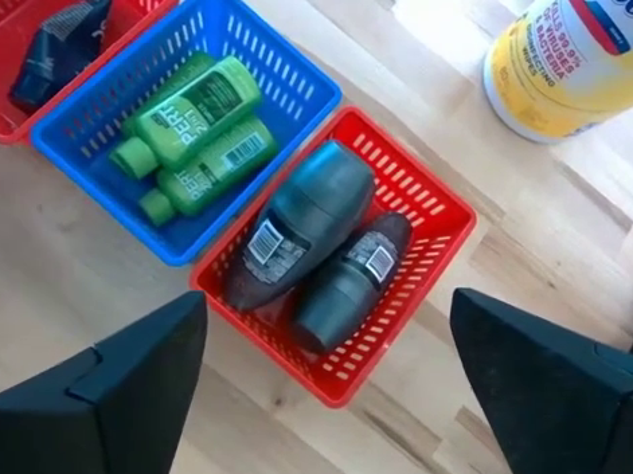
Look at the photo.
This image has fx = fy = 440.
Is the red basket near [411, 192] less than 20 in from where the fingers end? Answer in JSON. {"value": true}
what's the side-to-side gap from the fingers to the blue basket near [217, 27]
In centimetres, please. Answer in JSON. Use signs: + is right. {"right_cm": -6.6}
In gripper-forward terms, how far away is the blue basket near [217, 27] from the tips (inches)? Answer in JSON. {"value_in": 9.2}
